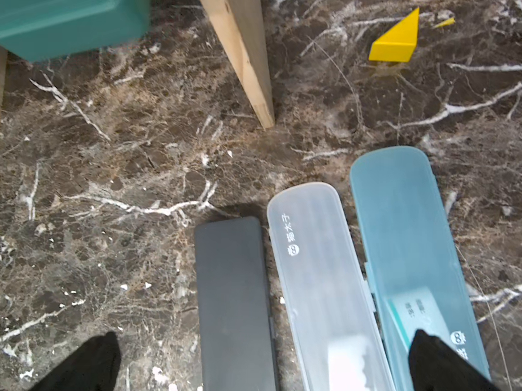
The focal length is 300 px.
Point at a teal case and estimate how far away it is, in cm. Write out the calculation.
Position in the image: (415, 277)
Endpoints: (371, 290), (460, 266)
Apparent span = sqrt((460 - 371)^2 + (290 - 266)^2) = 92 px
Actual span ≈ 7.9 cm
Depth = focal length * actual span / apparent span = 300 * 7.9 / 92 = 25.8 cm
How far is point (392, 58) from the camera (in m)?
0.33
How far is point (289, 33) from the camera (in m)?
0.36
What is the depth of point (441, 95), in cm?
31.4
